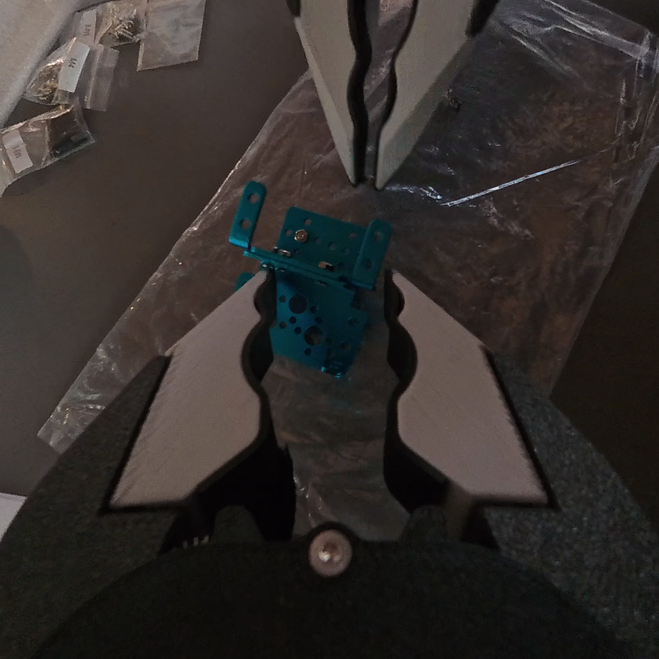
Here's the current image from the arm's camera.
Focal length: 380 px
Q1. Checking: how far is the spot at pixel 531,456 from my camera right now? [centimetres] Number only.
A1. 7.0

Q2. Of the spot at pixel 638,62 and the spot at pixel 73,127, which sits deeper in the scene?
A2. spot at pixel 73,127

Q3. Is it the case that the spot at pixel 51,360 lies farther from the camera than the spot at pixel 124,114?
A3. No.

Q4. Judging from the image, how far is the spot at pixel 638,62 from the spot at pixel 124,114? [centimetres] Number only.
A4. 26.9

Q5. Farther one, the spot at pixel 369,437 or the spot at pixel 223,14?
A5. spot at pixel 223,14

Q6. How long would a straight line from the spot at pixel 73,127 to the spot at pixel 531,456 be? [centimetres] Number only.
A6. 26.8

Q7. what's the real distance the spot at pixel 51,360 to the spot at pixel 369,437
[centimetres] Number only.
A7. 15.2

